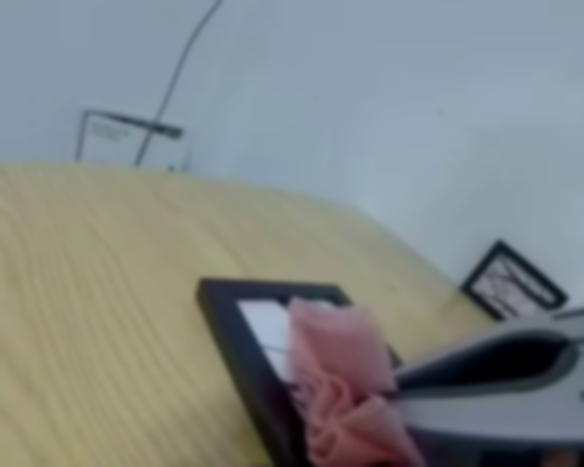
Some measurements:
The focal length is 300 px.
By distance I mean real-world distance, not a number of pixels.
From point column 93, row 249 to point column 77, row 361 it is 3.5 inches.
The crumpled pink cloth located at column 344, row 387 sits 4.1 inches from the camera.
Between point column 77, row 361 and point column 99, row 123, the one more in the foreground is point column 77, row 361.
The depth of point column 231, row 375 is 5.1 inches.
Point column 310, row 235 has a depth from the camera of 14.0 inches.
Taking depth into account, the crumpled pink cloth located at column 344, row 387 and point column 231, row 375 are 2.2 inches apart.
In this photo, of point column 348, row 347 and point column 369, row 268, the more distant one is point column 369, row 268.
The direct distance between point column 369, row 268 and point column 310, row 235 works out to 3.2 inches.
